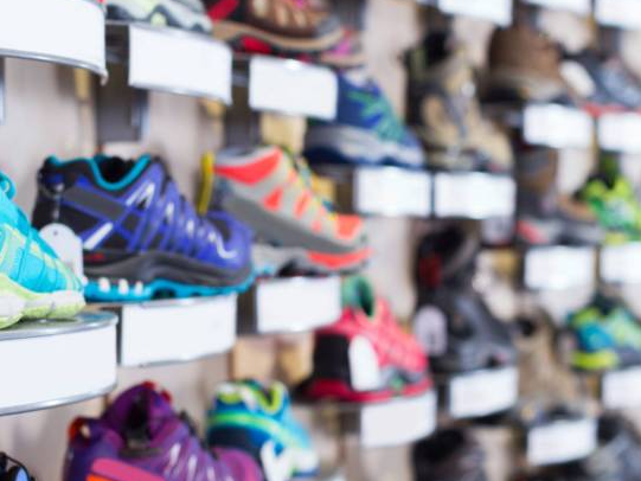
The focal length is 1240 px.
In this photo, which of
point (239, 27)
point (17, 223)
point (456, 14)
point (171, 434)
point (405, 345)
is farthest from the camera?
point (456, 14)

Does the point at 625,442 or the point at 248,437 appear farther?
the point at 625,442

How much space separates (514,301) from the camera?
360 centimetres

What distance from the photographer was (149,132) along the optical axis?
242 centimetres

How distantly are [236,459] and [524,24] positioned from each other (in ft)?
6.09

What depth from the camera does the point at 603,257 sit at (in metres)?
3.56

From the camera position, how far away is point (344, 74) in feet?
8.49

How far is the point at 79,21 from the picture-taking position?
1.53m

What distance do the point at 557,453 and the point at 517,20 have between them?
1245 mm

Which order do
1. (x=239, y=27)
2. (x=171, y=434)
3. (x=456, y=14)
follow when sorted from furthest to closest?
(x=456, y=14) → (x=239, y=27) → (x=171, y=434)

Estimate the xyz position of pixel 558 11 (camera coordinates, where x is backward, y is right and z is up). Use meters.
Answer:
(-3.82, 0.73, 0.70)

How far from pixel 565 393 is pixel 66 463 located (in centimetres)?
188

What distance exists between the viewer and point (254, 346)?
2.72 m

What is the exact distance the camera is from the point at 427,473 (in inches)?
120

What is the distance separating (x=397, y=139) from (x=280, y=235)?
512mm

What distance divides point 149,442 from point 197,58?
59cm

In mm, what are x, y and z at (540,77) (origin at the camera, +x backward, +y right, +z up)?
(-3293, 584, 431)

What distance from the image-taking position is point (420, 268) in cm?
315

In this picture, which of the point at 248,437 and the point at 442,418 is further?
the point at 442,418

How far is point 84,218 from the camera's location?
68.8 inches

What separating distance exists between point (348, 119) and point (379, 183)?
149 mm

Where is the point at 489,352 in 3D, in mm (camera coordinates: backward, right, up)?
(-3037, 418, -276)
